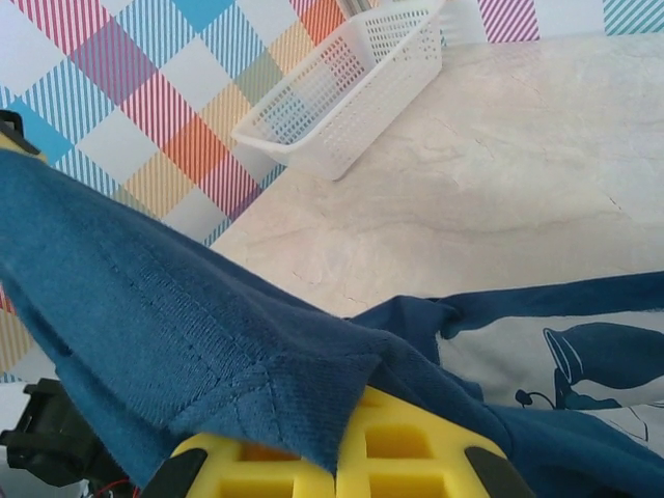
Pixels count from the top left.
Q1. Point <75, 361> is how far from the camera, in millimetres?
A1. Around 92 mm

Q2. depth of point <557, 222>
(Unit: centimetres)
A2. Around 39.1 cm

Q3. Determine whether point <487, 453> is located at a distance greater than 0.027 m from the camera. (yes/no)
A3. Yes

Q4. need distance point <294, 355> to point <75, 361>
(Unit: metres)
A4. Around 0.056 m

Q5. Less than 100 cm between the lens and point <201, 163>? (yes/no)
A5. Yes

